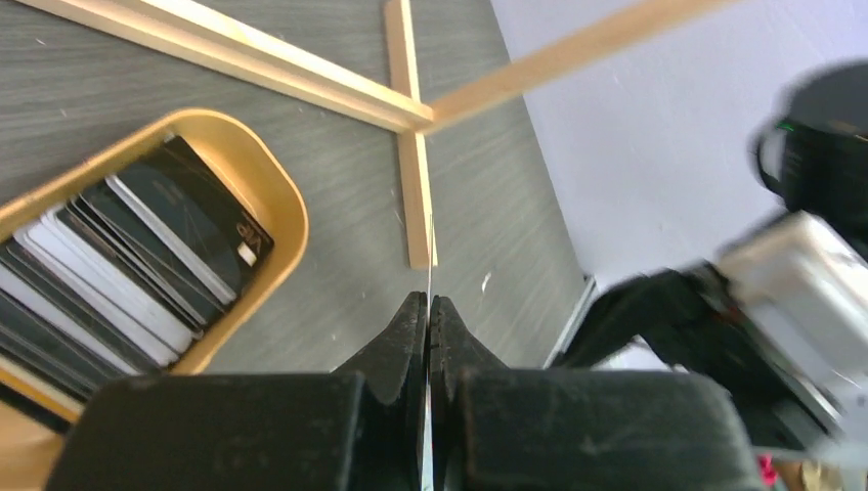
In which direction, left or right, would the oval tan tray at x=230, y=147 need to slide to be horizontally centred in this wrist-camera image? right
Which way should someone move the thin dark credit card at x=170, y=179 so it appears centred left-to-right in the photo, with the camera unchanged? right
